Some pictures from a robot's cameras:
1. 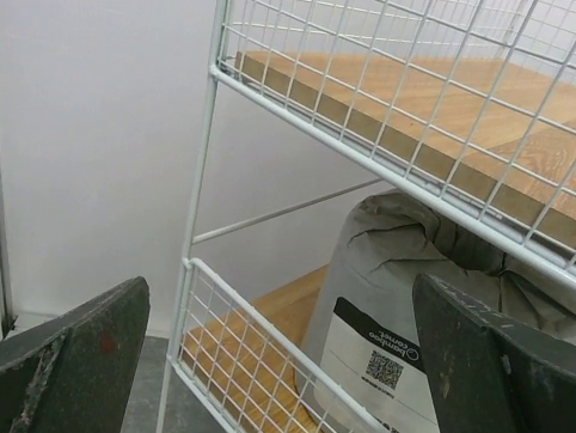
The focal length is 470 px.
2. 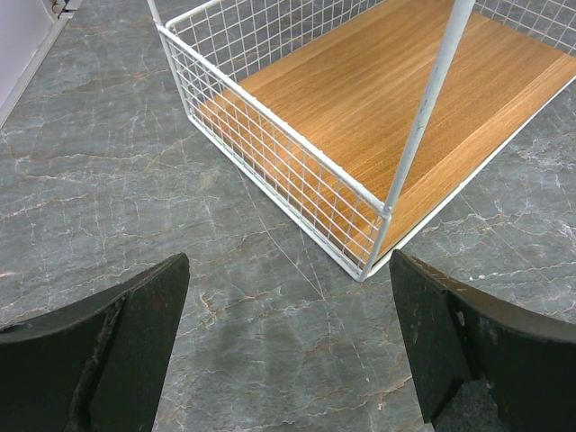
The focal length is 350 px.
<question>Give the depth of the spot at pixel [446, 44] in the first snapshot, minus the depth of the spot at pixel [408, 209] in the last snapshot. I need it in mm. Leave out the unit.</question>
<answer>197</answer>
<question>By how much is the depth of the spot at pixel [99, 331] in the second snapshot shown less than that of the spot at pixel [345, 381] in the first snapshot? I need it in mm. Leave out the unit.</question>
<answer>122</answer>
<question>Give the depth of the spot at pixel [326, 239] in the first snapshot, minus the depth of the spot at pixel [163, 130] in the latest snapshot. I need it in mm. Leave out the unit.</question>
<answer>248</answer>
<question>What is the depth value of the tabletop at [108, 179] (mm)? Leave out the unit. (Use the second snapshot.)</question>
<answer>268</answer>
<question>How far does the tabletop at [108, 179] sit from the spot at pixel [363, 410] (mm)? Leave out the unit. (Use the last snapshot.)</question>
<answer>237</answer>
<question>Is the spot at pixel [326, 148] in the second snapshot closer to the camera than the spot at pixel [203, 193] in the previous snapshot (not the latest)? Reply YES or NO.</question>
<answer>YES</answer>
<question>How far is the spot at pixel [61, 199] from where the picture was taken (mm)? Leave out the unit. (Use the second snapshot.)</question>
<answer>259</answer>
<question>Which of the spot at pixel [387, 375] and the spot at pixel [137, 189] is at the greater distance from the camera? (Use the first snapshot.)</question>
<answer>spot at pixel [137, 189]</answer>
